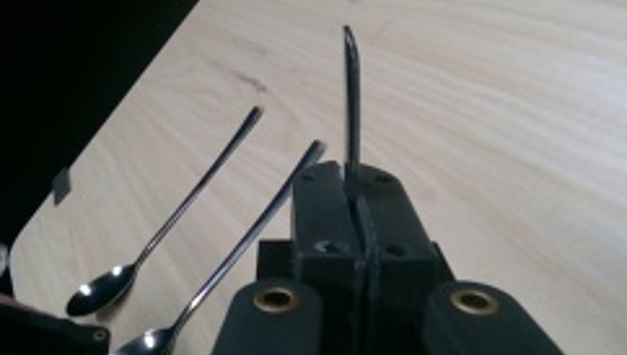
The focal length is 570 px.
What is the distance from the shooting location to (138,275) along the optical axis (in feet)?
1.196

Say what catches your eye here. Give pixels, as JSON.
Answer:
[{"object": "thin handle", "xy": [351, 94]}]

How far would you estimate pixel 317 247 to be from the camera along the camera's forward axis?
82 millimetres

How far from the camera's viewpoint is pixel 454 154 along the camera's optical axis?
0.255 meters

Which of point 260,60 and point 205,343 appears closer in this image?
point 205,343

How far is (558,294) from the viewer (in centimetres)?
19.8

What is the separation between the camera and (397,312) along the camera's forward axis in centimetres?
8.0

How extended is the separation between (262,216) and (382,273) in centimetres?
24.1

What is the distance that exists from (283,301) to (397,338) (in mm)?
19

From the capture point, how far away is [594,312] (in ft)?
0.618

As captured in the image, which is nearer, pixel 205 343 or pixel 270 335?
pixel 270 335

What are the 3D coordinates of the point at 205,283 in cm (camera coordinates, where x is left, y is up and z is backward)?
(6.1, -6.0, -31.7)

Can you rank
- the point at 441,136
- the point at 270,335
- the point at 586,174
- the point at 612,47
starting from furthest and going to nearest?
the point at 441,136 → the point at 612,47 → the point at 586,174 → the point at 270,335

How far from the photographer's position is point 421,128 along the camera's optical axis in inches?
10.85

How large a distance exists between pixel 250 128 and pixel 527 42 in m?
0.179

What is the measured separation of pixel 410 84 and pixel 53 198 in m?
0.383

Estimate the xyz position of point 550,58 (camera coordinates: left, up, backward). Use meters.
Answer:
(-0.103, 0.052, -0.249)

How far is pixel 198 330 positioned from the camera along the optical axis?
0.303 meters
